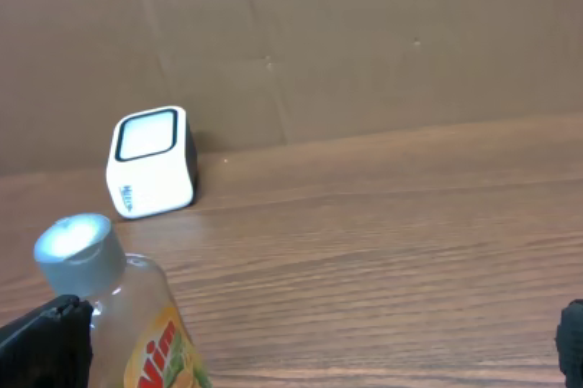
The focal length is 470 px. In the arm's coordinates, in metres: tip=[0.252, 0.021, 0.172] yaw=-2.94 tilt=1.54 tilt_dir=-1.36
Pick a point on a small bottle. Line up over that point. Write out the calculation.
Small bottle: pixel (148, 375)
Spot straight below the gripper: below the image
Error right in the image ≈ -0.103 m
Error up in the image ≈ 0.073 m
Image right, in the arm's axes = (cos(yaw), sin(yaw)) = (cos(-2.94), sin(-2.94)) = (-0.980, -0.200)
Image up, in the arm's axes = (-sin(yaw), cos(yaw)) = (0.200, -0.980)
Move = error right * image right + error up * image up = -0.103 * (-0.980, -0.200) + 0.073 * (0.200, -0.980) = (0.116, -0.051) m
Goal = tip + move = (0.252, 0.021) + (0.116, -0.051) = (0.368, -0.030) m
Length of the move = sqrt(0.116^2 + (-0.051)^2) = 0.127 m
Lined up already (within 0.02 m)? 0.127 >= 0.02, so no
